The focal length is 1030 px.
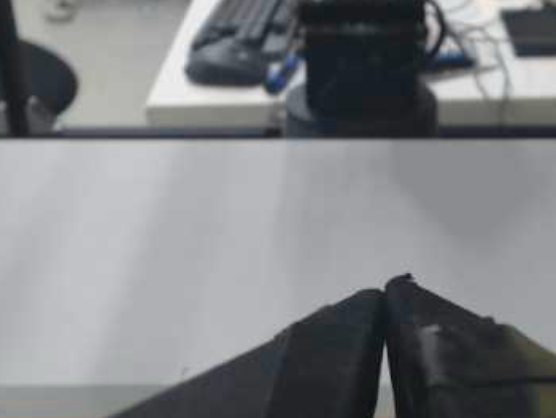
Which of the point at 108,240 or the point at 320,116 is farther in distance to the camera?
the point at 320,116

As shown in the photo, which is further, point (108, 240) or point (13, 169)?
point (13, 169)

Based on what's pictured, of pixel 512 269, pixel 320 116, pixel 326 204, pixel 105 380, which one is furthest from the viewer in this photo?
pixel 320 116

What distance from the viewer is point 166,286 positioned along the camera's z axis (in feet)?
1.41

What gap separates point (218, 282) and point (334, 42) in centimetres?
22.5

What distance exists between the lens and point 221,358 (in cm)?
38.1

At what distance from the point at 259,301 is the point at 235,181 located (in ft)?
0.37

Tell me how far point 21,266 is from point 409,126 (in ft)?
0.86

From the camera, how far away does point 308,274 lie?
1.412 feet

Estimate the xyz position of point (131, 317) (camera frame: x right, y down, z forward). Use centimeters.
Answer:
(-5.8, 4.3, 41.0)

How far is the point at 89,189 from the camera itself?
0.52m

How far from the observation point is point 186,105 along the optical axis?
44.71 inches

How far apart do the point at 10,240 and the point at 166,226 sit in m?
0.07

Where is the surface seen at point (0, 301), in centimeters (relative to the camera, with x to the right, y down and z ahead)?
(-11.2, 3.8, 42.8)

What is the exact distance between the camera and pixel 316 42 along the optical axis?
608mm

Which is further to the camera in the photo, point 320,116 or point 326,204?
point 320,116

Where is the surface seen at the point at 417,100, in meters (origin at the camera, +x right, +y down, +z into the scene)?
(0.084, -0.065, 0.627)

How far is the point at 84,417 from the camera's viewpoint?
1.224 feet

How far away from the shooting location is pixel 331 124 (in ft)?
2.04

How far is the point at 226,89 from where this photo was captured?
117.8 centimetres

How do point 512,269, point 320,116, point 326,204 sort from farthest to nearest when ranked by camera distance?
1. point 320,116
2. point 326,204
3. point 512,269

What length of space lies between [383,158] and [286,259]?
115 mm

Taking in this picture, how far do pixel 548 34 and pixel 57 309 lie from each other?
37.86 inches
